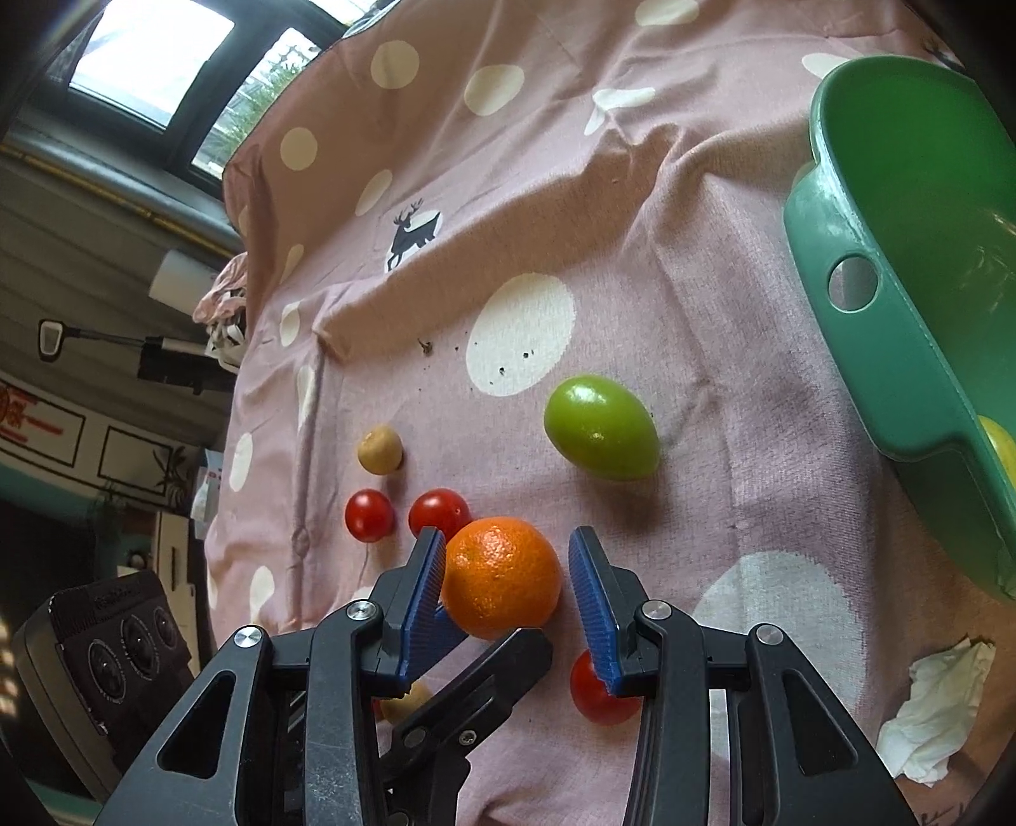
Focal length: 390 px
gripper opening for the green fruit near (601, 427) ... 3 centimeters
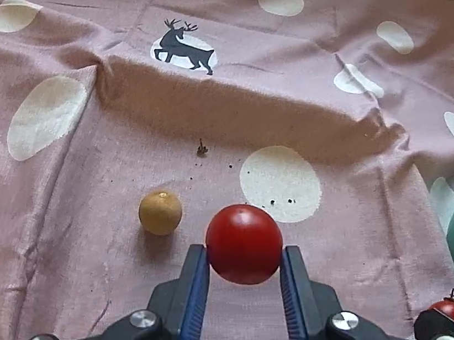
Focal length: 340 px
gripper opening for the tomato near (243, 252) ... 3 centimeters
